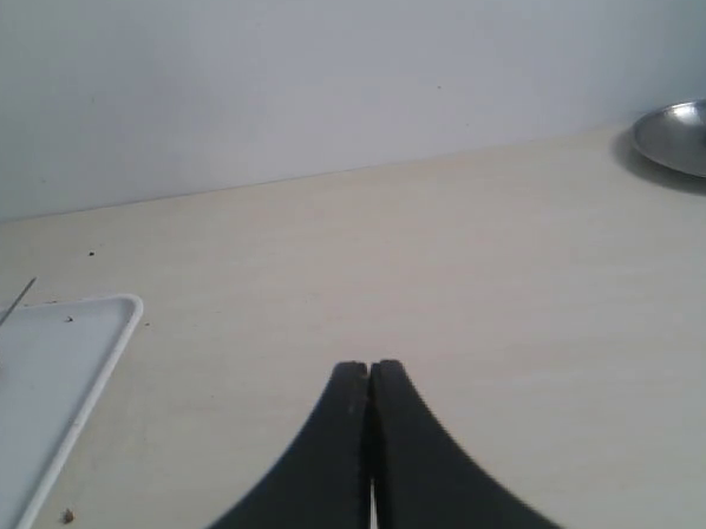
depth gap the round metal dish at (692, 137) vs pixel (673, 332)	21.3 cm
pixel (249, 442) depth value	36.2 cm
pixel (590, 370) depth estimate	37.0 cm
